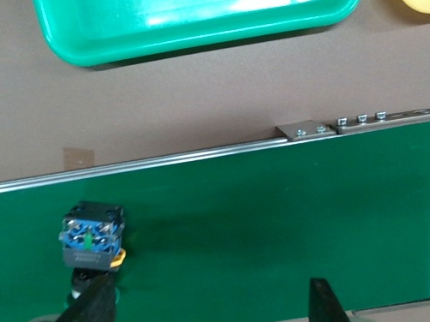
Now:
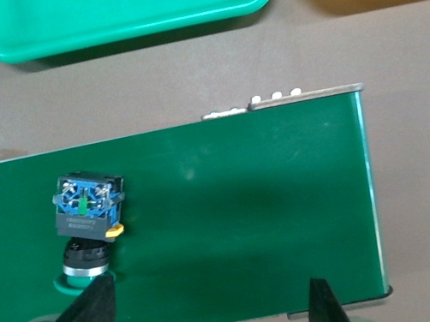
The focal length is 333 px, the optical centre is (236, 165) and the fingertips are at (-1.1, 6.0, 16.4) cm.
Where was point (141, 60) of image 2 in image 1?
[211, 62]
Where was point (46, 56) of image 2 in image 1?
[115, 60]
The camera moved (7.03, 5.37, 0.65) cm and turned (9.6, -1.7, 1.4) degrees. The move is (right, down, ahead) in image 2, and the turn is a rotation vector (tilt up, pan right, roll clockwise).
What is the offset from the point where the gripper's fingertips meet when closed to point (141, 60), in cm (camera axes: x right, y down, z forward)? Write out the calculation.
Match in image 1: (211, 62)
Lens distortion: small
Corrected for the turn = (211, 62) rotated by (-9.6, 1.7, -1.4) degrees = (220, 121)
Shift in x = 220 - 141 = 79 px
Pixels from centre = 220 - 236 = -16 px
Depth = (focal length × move right - pixels from centre × move ahead) / shift = (333 × 7.03 - (-16) × 0.65) / 79 = (2340.99 - (-10.4)) / 79 = 2351.39 / 79 = 29.8 cm
Right of the camera = (x - centre x) × depth / focal length = (141 - 236) × 29.8 / 333 = -8.5 cm
Down from the camera = (y - centre y) × depth / focal length = (60 - 165) × 29.8 / 333 = -9.4 cm
Offset = (right, down, depth) - fingertips = (-8.5, -9.4, 29.8) - (-1.1, 6.0, 16.4) = (-7.4, -15.4, 13.4) cm
Between the fingers? no
